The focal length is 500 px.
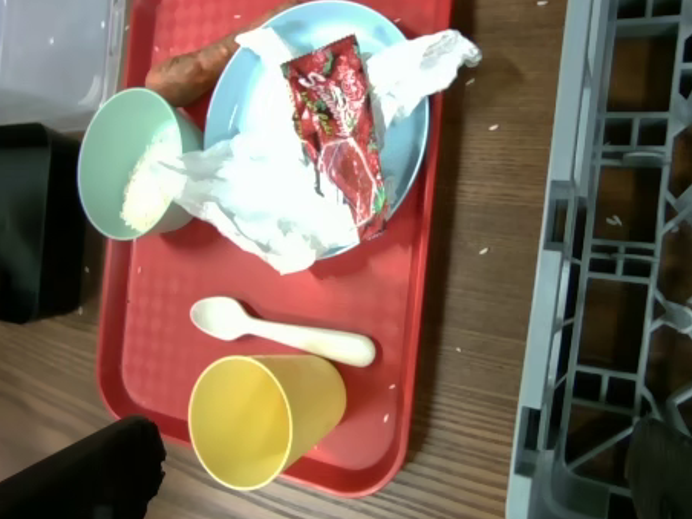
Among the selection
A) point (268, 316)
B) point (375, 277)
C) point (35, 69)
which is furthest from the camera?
point (35, 69)

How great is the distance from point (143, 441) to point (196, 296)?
0.343 m

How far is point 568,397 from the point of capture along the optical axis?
0.273m

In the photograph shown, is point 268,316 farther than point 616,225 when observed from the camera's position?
Yes

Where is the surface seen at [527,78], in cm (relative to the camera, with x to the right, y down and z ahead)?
(11.4, -11.3, 30.1)

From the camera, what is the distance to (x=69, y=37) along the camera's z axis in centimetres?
45.7

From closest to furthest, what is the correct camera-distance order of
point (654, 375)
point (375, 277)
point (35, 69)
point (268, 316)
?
point (654, 375)
point (375, 277)
point (268, 316)
point (35, 69)

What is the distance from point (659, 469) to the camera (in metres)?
0.079

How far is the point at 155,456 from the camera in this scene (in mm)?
98

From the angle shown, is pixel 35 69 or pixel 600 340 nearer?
pixel 600 340

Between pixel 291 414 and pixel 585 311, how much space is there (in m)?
0.177

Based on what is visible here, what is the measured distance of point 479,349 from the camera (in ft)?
1.014

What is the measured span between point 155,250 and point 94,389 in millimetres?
150

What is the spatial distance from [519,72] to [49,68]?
38.6 cm

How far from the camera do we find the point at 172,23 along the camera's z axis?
1.486ft

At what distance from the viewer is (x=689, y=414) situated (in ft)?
0.823

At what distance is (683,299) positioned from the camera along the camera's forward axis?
25.5cm

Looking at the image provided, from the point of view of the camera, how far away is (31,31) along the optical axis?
423 millimetres

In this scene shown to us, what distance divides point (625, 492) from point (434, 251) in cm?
17.6

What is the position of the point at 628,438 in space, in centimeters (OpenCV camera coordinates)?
(15.7, 9.9, 26.1)

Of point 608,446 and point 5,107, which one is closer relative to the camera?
point 608,446

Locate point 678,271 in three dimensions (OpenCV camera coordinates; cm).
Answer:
(18.3, 0.7, 25.7)

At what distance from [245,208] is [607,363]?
0.261 metres
